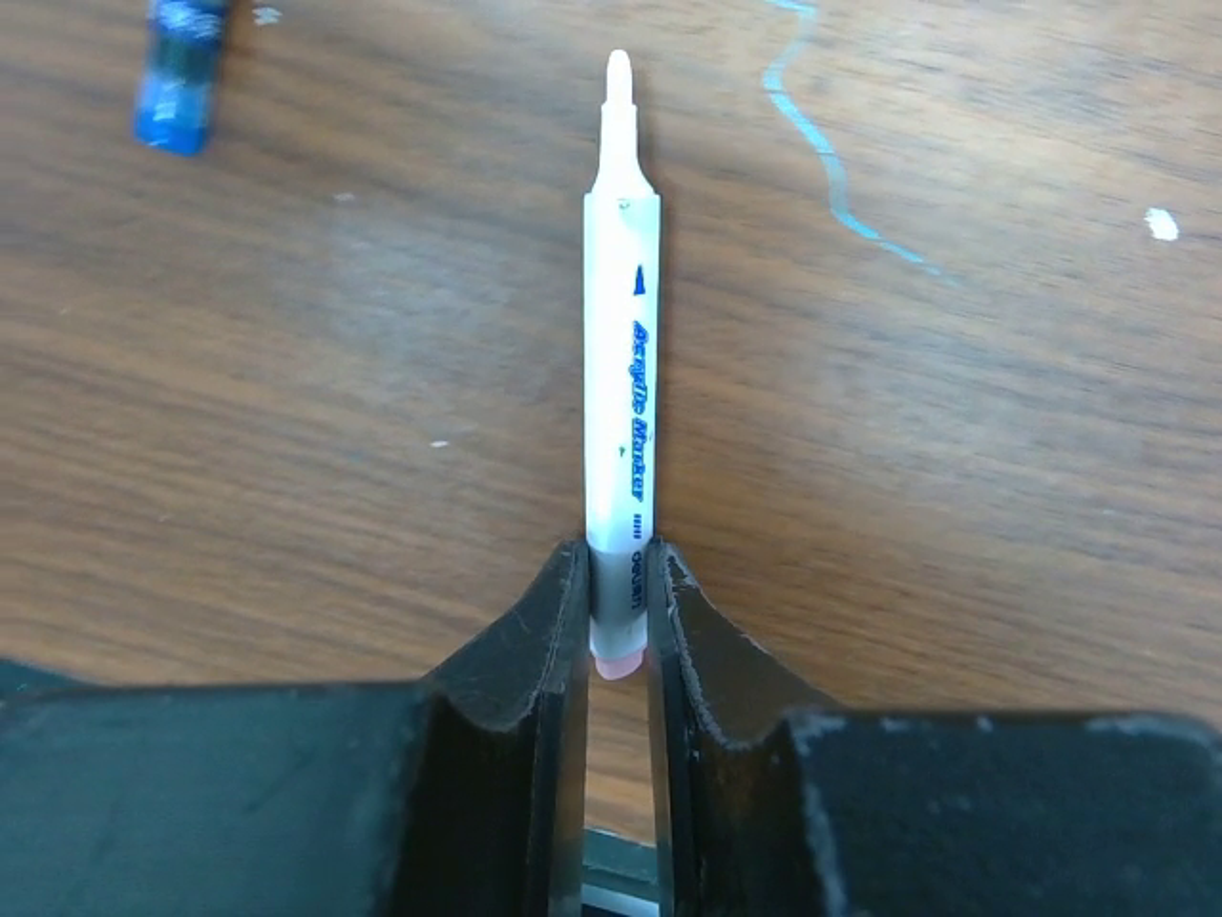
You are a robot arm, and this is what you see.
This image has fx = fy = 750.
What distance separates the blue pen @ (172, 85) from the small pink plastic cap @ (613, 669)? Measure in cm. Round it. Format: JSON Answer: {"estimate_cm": 13}
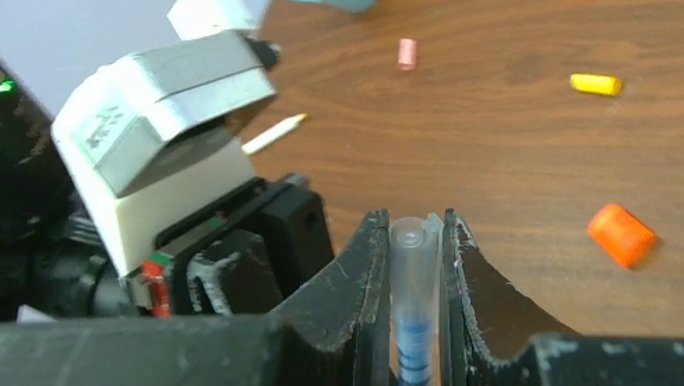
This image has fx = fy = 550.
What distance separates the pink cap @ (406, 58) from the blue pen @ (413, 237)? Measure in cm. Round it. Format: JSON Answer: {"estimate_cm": 43}
